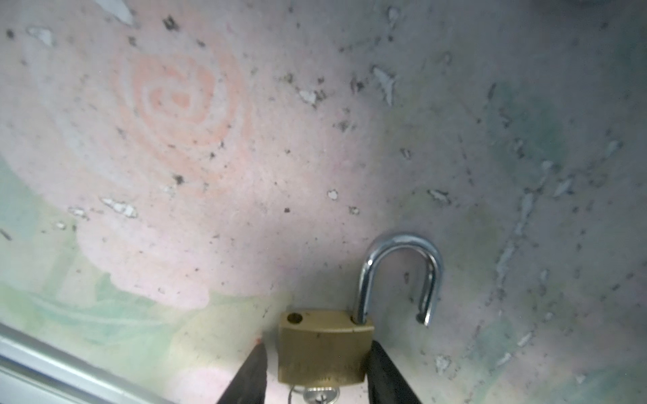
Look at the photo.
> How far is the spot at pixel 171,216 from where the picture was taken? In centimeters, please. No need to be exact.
8 cm.
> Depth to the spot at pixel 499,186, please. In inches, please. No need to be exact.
3 in.
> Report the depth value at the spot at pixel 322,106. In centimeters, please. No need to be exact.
7 cm.
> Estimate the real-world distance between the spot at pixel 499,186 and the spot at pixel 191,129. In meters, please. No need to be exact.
0.10 m.
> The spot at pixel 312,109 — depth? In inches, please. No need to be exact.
3 in.
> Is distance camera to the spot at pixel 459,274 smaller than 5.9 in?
Yes.
